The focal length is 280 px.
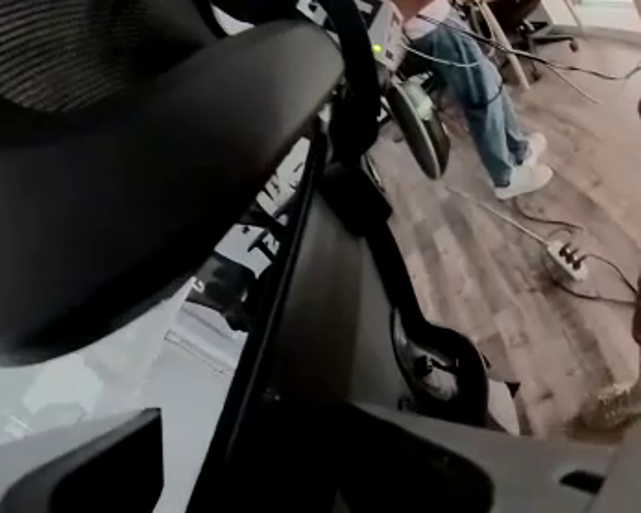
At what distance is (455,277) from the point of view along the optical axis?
1320mm

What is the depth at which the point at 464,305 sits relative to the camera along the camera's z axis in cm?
119.4

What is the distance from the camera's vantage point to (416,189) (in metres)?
2.024

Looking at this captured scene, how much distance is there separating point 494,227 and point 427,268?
38.6 cm

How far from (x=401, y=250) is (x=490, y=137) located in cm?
79.6

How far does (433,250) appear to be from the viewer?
5.053ft

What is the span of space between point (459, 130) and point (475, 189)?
788 mm

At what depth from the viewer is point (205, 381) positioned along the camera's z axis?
1285 millimetres

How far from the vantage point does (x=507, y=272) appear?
44.60 inches

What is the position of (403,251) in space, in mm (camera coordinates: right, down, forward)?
(504, -30, 1720)

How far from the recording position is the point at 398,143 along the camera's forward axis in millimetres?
2704

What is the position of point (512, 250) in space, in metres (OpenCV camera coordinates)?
(0.848, -0.038, 1.173)

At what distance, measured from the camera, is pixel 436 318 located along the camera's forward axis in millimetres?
1258

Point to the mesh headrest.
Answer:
(87,85)
